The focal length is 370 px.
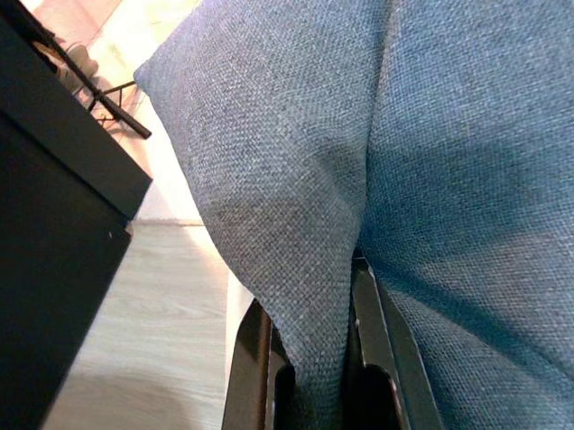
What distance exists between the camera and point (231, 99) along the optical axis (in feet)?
0.270

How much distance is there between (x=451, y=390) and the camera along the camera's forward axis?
81mm

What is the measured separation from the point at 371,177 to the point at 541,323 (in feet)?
0.167

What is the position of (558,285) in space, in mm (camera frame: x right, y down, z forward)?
(60, 16, 81)

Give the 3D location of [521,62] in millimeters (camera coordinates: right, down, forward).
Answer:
(50, -33, 78)

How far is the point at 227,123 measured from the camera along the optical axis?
80 mm

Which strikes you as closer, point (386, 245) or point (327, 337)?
point (327, 337)

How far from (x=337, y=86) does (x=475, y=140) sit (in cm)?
3.3

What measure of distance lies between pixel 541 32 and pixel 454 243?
1.95 inches

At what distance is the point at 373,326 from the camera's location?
0.068 metres

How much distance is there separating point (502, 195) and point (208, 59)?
7.7 cm

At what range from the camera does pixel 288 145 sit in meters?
0.075

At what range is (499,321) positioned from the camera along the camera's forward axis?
8.6 centimetres

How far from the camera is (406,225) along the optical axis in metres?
0.096

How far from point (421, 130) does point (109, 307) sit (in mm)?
897

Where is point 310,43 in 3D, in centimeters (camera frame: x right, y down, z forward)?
(0.5, -3.9, 8.4)

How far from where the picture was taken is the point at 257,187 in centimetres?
7.2

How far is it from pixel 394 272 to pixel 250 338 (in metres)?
0.051

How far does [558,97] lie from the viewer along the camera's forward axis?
0.077 meters
